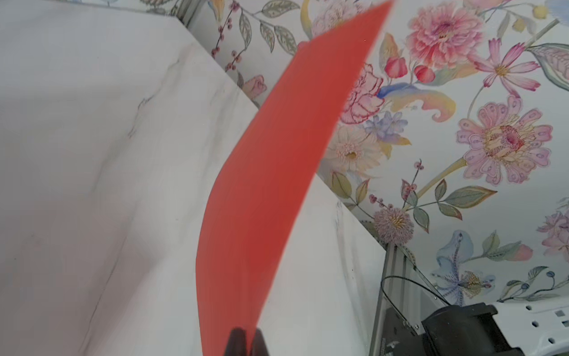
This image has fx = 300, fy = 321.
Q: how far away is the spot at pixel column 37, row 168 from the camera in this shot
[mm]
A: Approx. 276 mm.
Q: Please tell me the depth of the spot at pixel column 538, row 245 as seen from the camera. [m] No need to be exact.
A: Approx. 0.65 m.
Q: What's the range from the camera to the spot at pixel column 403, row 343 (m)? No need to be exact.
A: Approx. 0.46 m.
